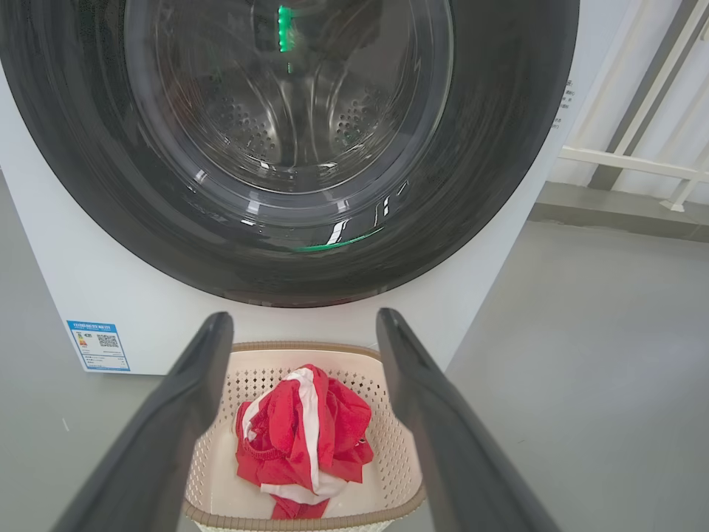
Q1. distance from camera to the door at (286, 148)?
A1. About 41.5 cm

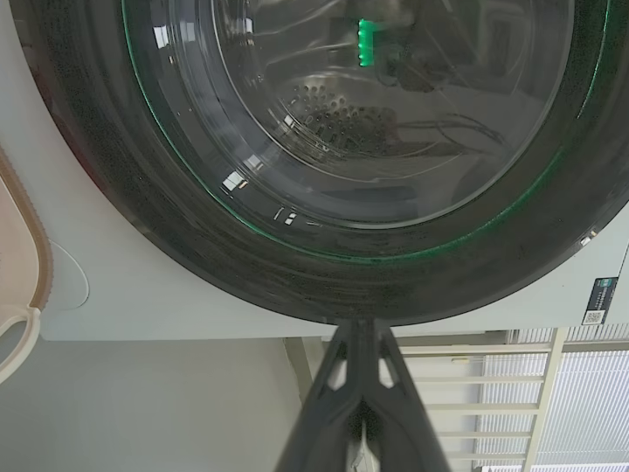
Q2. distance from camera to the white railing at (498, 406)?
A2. About 167.0 cm

